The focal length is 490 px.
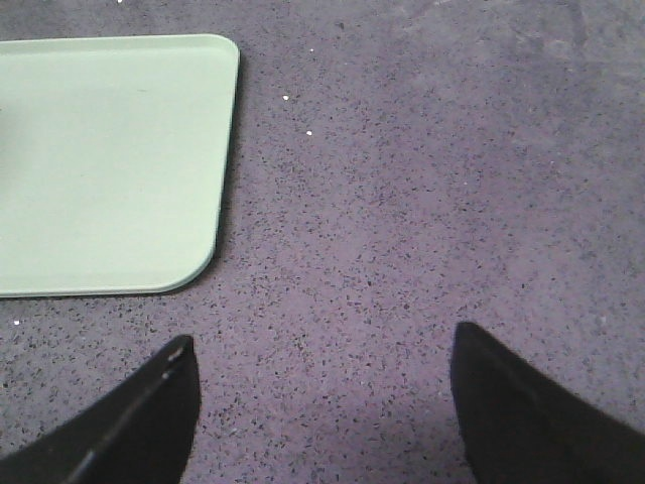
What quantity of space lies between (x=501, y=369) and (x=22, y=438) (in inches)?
10.67

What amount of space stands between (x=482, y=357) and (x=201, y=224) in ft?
0.889

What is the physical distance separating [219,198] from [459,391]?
10.25 inches

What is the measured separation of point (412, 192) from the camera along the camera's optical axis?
35.5cm

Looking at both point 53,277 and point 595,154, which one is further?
point 595,154

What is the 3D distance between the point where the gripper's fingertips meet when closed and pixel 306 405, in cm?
16.5

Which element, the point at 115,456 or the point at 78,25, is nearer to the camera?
the point at 115,456

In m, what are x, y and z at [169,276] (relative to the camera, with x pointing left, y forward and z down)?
(0.094, 0.312, 0.029)

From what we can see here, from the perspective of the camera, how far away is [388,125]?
39.7 cm

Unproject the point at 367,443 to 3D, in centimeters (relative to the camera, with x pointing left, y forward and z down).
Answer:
(-2.5, 25.7, 11.0)

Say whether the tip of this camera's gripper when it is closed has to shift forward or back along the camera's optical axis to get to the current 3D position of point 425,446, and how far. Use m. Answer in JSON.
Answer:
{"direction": "forward", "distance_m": 0.139}

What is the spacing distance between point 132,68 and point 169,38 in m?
0.044

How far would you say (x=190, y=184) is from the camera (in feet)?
1.193

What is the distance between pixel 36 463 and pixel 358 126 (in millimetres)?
357

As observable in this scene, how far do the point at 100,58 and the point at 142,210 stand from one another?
0.194 meters

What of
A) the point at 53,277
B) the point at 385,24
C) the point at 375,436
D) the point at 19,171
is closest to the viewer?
the point at 375,436

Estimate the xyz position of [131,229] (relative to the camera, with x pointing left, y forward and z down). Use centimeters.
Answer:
(12.8, 34.0, -0.1)

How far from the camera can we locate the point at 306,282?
31.4cm

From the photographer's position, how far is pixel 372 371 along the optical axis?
27.9 centimetres

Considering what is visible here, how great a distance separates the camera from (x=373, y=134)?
1.285 ft

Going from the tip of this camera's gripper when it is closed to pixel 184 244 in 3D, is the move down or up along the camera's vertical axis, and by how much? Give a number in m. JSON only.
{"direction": "up", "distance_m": 0.022}

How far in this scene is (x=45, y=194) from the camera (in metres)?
0.362

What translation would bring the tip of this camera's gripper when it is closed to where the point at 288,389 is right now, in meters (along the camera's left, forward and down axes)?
(0.020, 0.158, 0.056)

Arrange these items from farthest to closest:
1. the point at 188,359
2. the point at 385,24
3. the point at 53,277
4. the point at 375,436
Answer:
the point at 385,24 > the point at 53,277 > the point at 375,436 > the point at 188,359

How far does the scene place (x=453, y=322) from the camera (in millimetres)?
295

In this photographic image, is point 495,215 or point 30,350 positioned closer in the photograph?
point 30,350

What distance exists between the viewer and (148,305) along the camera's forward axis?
30.8 cm
